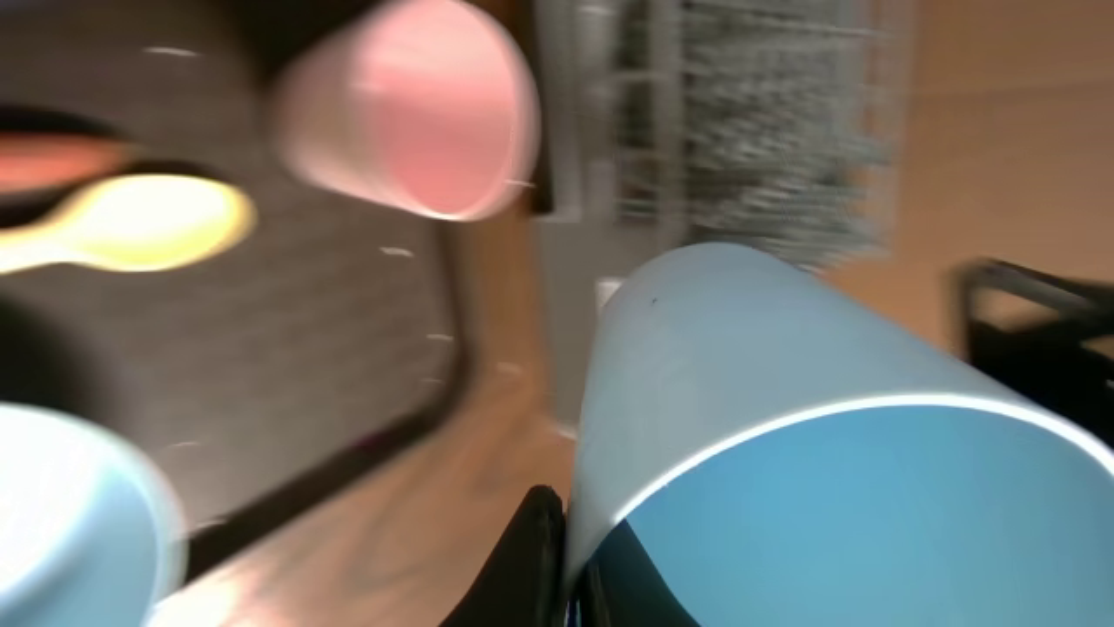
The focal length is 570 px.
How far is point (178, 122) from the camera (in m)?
0.21
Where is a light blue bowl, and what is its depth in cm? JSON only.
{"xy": [94, 523], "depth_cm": 19.9}
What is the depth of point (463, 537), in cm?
36.1
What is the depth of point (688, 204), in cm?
48.8
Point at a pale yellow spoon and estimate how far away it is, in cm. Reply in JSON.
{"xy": [141, 223], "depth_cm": 19.8}
